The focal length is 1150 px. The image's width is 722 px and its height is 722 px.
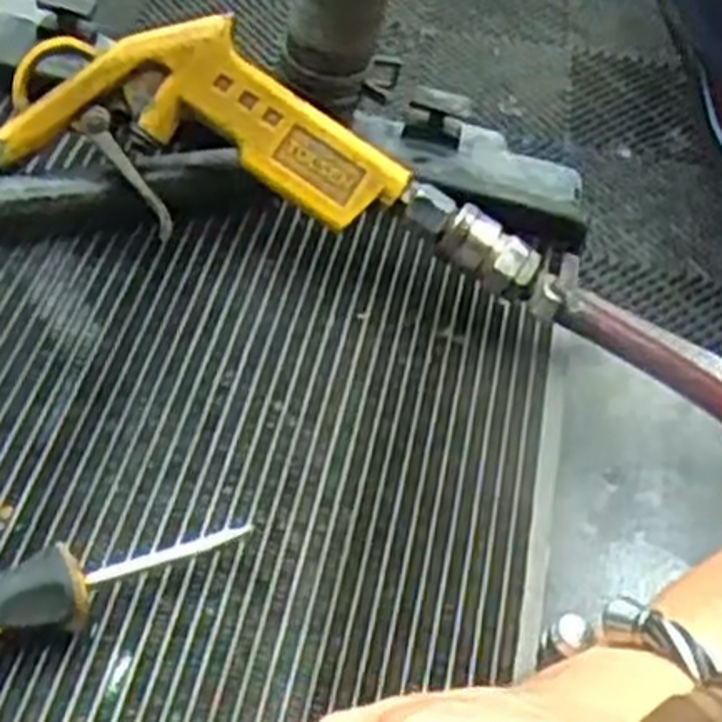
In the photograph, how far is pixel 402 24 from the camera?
5.464 ft

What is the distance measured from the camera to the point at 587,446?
0.451 metres

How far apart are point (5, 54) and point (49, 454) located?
0.198 meters

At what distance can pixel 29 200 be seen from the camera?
41.4 cm

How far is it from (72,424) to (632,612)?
0.185 metres

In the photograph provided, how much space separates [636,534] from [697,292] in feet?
3.258

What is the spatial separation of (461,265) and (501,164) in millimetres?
86

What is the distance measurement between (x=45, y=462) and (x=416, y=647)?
0.131m

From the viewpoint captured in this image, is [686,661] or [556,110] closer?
[686,661]

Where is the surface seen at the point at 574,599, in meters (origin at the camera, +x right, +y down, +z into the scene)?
(0.073, 0.082, 0.412)

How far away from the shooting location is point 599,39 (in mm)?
1687

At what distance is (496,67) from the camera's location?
5.248 ft

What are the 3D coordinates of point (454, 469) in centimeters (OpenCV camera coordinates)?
(3.1, 3.7, 40.2)

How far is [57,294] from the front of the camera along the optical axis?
41.1 centimetres

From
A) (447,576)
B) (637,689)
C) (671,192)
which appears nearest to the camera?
(637,689)

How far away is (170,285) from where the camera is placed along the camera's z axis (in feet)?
1.412

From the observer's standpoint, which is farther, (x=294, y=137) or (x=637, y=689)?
(x=294, y=137)

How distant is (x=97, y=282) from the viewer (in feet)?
1.370

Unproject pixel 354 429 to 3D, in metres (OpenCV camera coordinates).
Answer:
(-0.003, 0.024, 0.408)

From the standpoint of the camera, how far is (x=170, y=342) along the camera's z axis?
0.416m

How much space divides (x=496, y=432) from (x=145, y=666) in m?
0.150

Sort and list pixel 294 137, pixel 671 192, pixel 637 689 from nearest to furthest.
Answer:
pixel 637 689 < pixel 294 137 < pixel 671 192
